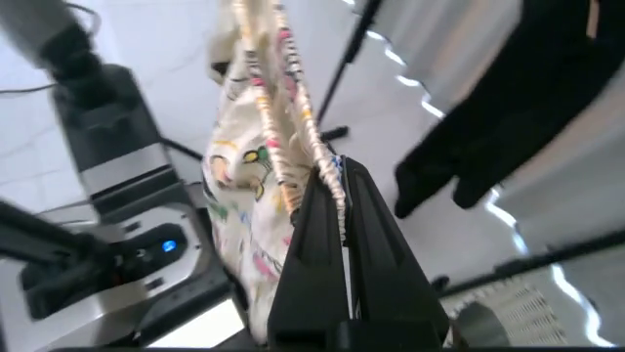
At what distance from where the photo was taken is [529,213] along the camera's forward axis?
1049 millimetres

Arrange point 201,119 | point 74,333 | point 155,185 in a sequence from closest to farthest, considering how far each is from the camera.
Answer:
1. point 74,333
2. point 155,185
3. point 201,119

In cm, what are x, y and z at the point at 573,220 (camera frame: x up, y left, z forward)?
(-13.5, -79.6, 93.2)

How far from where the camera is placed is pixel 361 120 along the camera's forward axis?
1.45 m

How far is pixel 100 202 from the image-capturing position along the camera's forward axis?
480mm

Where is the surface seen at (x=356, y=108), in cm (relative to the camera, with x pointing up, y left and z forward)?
(31.6, -22.5, 147.8)

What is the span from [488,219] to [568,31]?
97.2 cm

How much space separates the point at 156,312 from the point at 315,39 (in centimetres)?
148.9

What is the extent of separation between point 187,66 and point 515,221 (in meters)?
1.43

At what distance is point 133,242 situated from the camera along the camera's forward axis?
464 mm

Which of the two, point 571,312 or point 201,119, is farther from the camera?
point 201,119

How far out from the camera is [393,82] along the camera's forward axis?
155.9 centimetres

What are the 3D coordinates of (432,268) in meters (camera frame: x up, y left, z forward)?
(-0.358, -0.475, 1.210)

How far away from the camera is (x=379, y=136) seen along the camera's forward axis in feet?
4.69

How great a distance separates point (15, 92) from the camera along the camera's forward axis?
1.15 metres

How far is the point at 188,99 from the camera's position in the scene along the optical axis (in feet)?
4.23

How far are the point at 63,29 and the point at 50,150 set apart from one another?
88.6 cm

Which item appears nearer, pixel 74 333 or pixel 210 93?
pixel 74 333

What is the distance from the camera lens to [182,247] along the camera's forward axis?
1.589 ft

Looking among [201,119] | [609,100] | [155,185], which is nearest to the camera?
[155,185]

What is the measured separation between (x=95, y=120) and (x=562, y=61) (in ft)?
2.48

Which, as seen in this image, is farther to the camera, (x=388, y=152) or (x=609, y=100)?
(x=388, y=152)

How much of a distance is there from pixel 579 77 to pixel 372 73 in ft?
3.77
